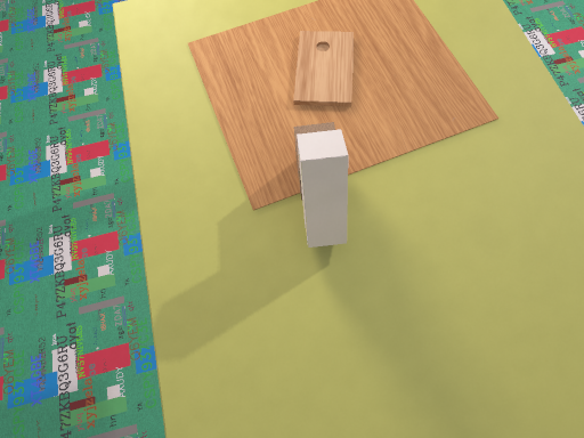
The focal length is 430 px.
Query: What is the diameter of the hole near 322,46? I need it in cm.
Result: 2 cm
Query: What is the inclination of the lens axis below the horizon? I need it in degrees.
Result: 67 deg
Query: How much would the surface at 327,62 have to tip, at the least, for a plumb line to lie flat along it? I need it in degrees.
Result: 90 deg
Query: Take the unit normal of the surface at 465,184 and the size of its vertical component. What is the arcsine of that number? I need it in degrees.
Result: 90 deg
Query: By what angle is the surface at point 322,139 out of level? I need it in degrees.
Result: 21 deg
